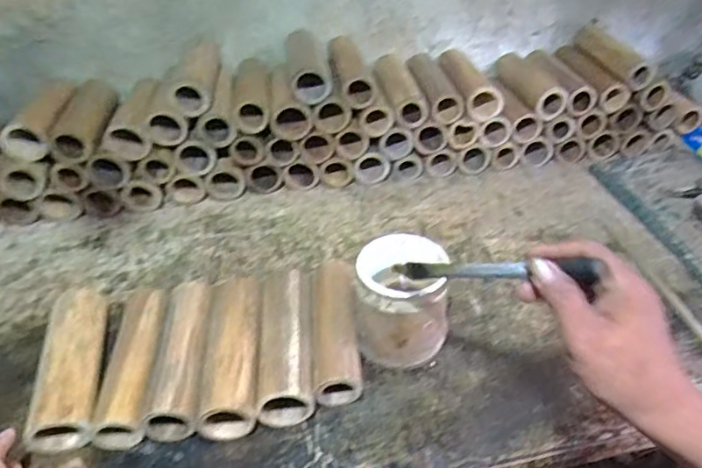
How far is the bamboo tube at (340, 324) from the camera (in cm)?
63.5
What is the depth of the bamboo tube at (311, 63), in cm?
83.2
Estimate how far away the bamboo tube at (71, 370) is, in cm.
59.9
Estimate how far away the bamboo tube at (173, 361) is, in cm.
61.2
